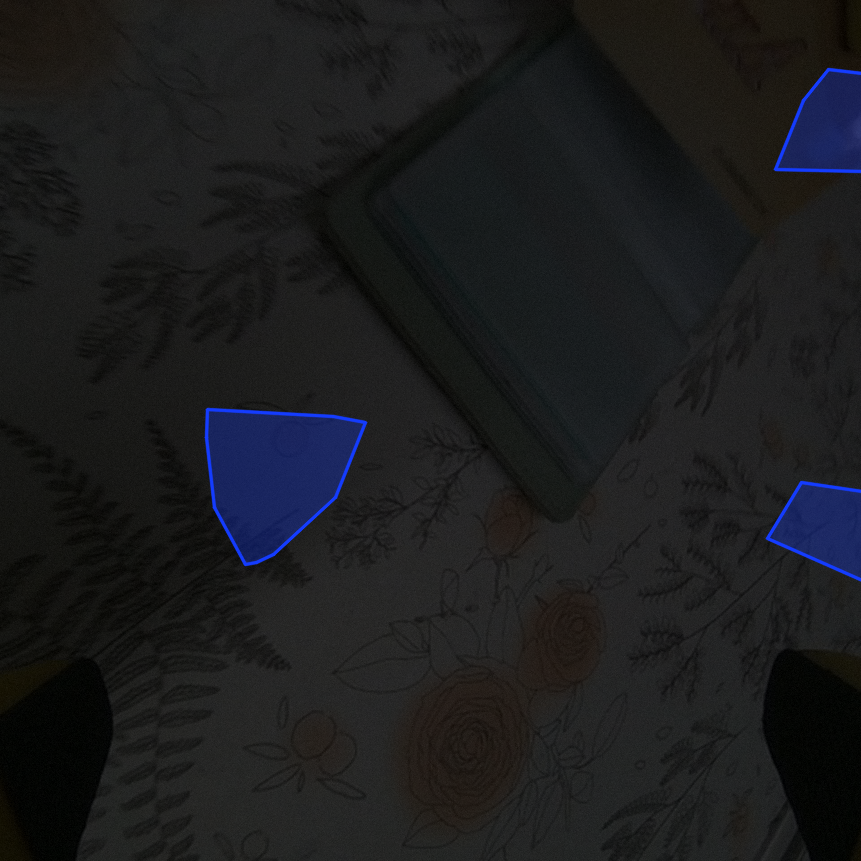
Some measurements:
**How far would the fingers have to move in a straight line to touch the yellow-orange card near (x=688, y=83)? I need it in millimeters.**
173 mm

